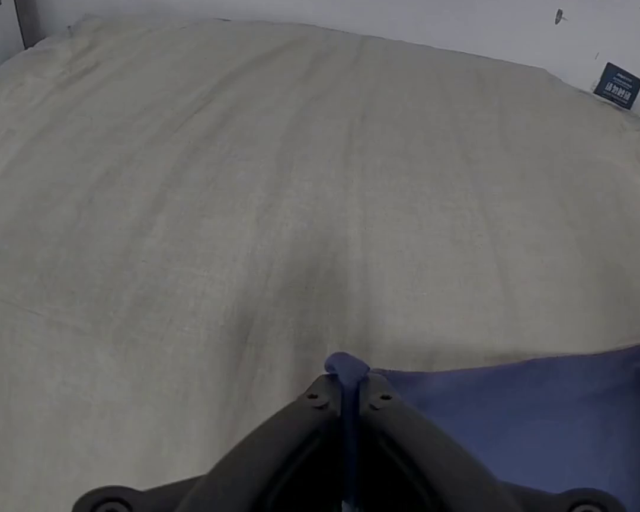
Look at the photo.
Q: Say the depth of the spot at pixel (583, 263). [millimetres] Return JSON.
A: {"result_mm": 279}
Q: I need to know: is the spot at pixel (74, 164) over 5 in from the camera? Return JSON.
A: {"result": true}
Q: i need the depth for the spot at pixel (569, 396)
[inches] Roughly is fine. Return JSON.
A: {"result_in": 7}
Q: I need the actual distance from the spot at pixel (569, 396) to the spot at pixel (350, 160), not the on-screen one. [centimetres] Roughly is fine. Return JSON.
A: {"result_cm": 29}
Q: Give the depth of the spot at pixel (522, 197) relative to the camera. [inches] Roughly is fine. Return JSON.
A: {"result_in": 13}
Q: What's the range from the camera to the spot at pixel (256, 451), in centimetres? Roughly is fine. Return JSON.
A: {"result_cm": 7}
